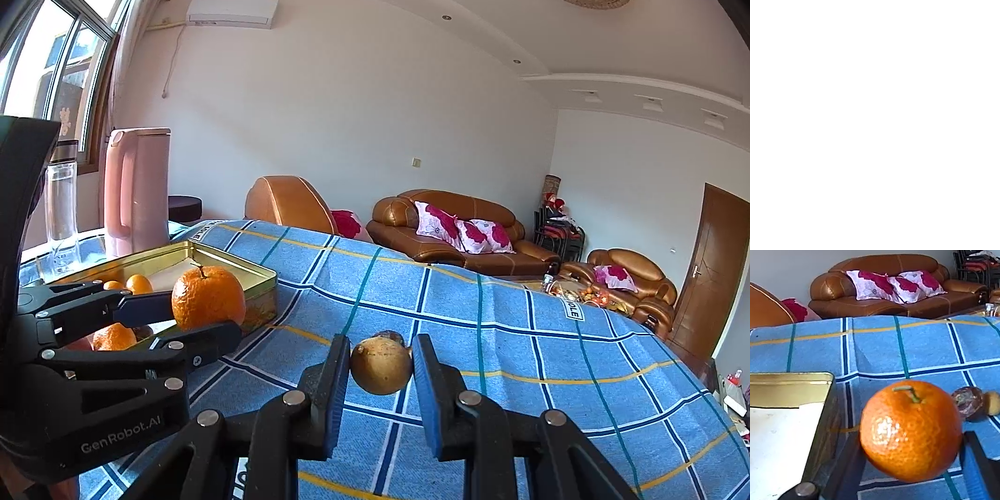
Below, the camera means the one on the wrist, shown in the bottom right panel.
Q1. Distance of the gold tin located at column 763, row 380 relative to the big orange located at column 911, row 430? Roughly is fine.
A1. 24 cm or so.

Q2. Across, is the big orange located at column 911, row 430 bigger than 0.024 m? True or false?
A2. true

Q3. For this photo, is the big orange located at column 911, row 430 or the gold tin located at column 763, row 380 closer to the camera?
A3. The big orange sits closer.

